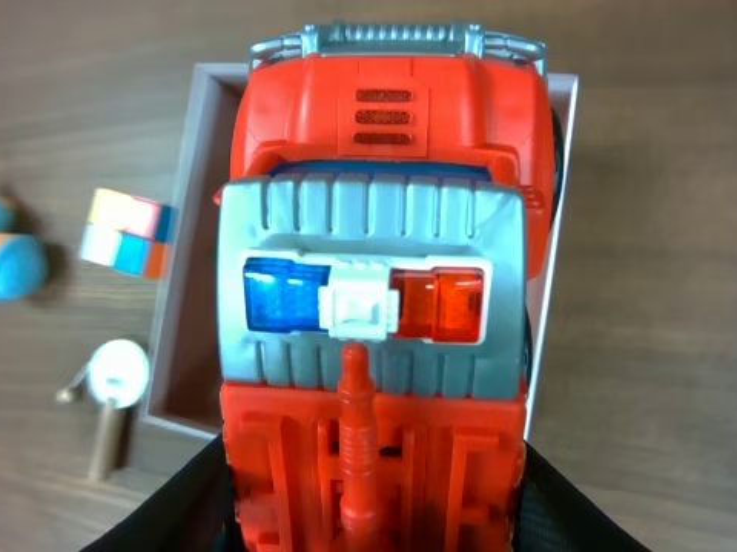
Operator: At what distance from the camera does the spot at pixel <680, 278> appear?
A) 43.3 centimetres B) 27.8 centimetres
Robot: B)
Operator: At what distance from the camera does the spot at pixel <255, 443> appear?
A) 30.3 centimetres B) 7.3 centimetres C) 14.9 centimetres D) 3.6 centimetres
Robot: B)
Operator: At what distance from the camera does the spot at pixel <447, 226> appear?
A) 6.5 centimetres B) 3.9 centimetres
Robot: A)
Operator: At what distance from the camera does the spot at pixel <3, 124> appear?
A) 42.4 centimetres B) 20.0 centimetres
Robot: A)
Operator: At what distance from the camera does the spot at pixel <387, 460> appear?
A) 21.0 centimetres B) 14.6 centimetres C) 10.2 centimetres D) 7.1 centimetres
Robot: D)
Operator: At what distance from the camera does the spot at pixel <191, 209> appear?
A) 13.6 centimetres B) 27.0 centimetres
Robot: B)
